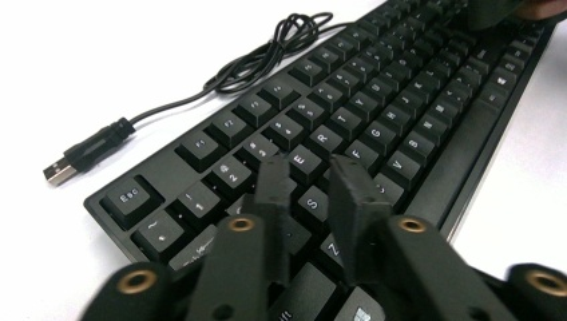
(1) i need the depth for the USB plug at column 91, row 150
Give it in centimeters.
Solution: The depth is 14.5 cm.
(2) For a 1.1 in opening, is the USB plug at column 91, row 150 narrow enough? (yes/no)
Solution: yes
